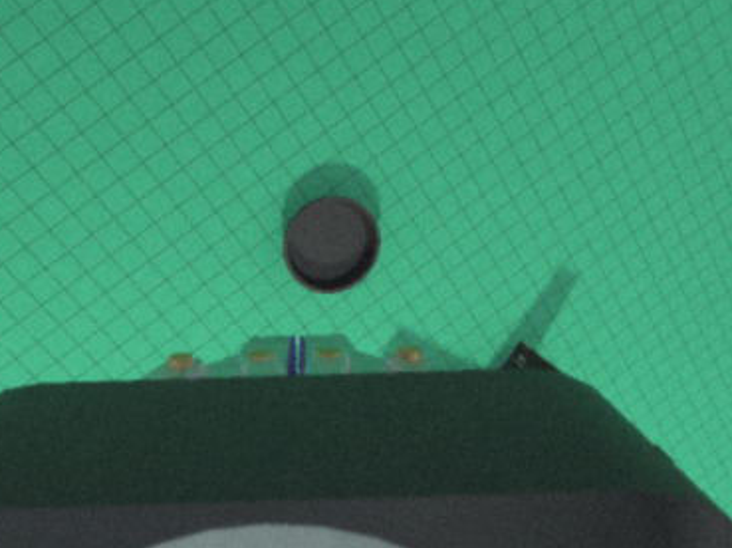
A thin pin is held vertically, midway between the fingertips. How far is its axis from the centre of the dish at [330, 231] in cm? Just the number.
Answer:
13.1
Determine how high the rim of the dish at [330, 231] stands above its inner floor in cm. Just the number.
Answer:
1.3
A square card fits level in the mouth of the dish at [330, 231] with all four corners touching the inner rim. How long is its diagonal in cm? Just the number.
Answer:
6.5
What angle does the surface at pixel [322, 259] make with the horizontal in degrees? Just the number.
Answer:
0
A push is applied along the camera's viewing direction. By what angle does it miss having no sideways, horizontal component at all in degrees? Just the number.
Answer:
27
